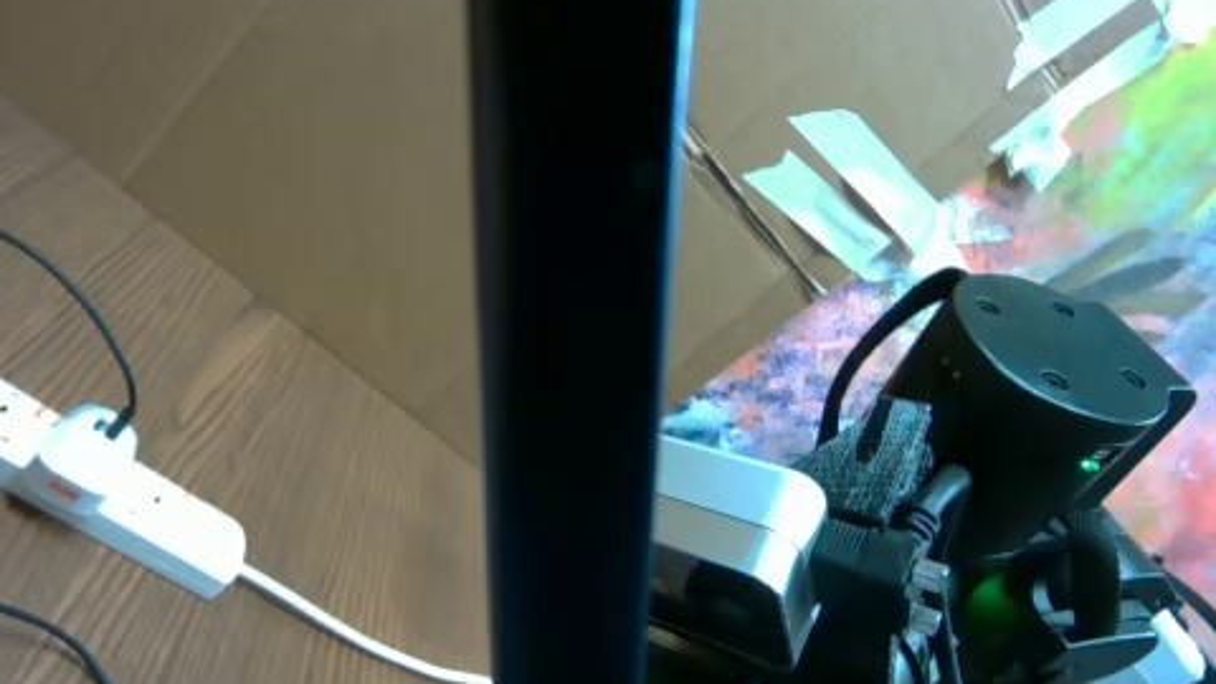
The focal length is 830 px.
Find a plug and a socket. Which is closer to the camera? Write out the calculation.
Plug: at (79, 467), depth ≈ 49.9 cm
Socket: at (153, 520), depth ≈ 55.0 cm
Comparison: 49.9 < 55.0
Closer: plug
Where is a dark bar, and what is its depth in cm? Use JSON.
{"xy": [581, 51], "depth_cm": 4.1}
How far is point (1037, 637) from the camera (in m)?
0.263
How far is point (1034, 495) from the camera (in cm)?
20.6
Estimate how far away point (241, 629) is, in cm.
58.6
